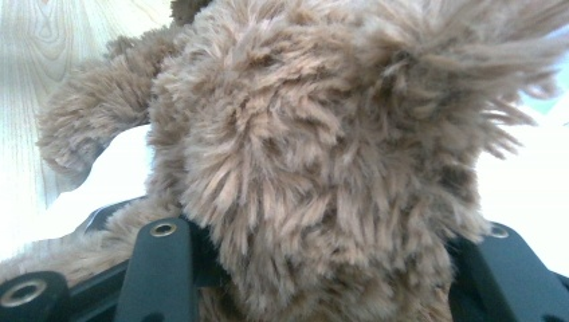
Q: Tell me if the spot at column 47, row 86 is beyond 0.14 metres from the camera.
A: Yes
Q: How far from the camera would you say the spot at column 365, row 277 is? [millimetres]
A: About 65 millimetres
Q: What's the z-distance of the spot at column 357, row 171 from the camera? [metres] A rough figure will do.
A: About 0.07 metres
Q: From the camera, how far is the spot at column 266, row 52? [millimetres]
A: About 73 millimetres
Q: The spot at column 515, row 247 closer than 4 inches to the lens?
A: Yes
